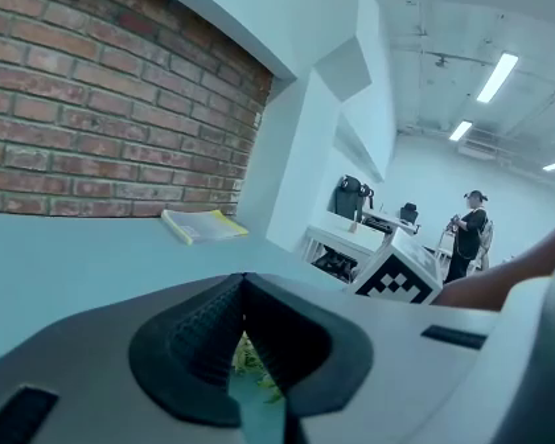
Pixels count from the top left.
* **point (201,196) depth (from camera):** 724 mm
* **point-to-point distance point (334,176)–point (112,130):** 1891 mm
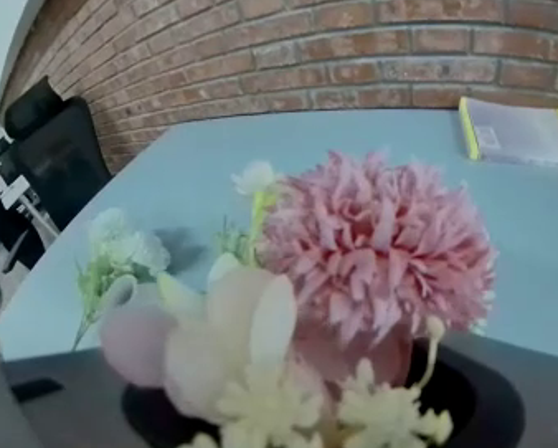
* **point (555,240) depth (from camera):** 187 mm
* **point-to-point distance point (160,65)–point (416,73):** 734 mm
